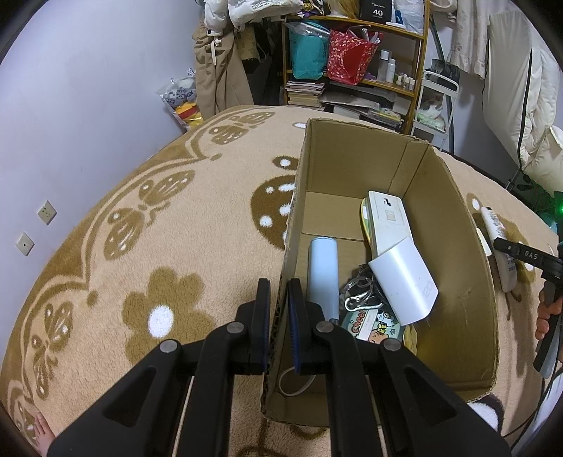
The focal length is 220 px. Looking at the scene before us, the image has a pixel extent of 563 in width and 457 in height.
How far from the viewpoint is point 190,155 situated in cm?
37.8

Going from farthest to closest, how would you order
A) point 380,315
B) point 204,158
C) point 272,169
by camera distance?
point 204,158
point 272,169
point 380,315

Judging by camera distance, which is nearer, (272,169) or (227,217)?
(227,217)

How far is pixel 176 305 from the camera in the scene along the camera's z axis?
193 millimetres

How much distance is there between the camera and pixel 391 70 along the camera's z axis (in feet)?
2.49

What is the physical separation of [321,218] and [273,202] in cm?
6.2

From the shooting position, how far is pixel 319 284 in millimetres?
182

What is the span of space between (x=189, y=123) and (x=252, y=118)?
0.77 m

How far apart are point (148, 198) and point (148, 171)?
3.83 inches

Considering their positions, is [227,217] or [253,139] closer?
[227,217]

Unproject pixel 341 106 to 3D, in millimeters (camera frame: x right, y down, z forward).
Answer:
(331, -642, 967)

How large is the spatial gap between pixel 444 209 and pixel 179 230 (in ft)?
0.97

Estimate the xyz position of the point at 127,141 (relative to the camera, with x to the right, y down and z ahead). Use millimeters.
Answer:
(-781, -456, 861)

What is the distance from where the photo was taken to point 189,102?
37.48 inches

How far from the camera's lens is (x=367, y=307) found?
0.17 metres

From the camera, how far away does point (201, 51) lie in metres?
0.75

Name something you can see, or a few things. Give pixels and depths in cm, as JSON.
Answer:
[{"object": "pale blue cylinder", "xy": [322, 271], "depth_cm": 18.9}, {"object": "cardboard box", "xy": [457, 281], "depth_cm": 12.8}]

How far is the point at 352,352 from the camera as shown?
6.3 cm
